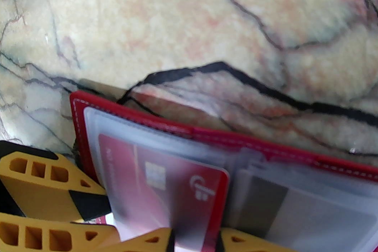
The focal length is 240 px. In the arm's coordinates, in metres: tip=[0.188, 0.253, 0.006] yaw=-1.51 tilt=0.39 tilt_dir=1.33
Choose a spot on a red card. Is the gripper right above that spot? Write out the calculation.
Red card: pixel (161, 170)
Going straight down, the gripper lands at: (202, 218)
Offset right in the image ≈ -0.015 m
Offset up in the image ≈ 0.024 m
Image right, in the arm's axes = (cos(yaw), sin(yaw)) = (cos(-1.51), sin(-1.51)) = (0.061, -0.998)
Image up, in the arm's axes = (-sin(yaw), cos(yaw)) = (0.998, 0.061)
Move = offset right × image right + offset up × image up = -0.015 × (0.061, -0.998) + 0.024 × (0.998, 0.061) = (0.023, 0.016) m
New position = tip + move = (0.188, 0.253) + (0.023, 0.016) = (0.211, 0.269) m
Distance to move = √(0.023² + 0.016²) = 0.028 m
Lined up (within 0.02 m)? 0.028 ≥ 0.02, so no
